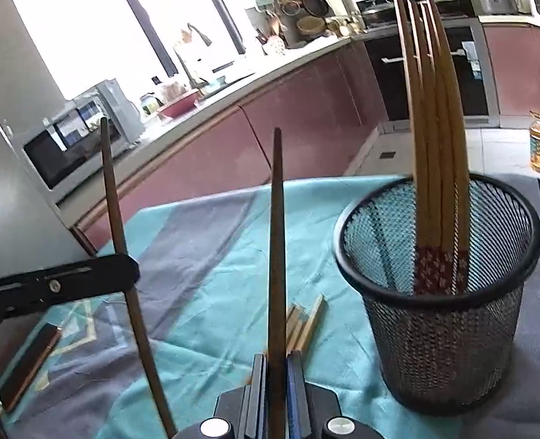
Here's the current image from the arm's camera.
Operator: Give the 3D distance separating pixel <2, 193> and pixel <428, 182>. No need to be exact. Spell it out.
Robot: Twenty-seven inches
Operator: Of the dark flat bar at pixel <28, 368> and pixel <341, 301>, which sits deeper in the scene?
Robot: The dark flat bar at pixel <28, 368>
Operator: Depth reading at pixel <482, 224>? No need to be exact. Spell it out.
Robot: Six inches
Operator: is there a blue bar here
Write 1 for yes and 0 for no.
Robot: 0
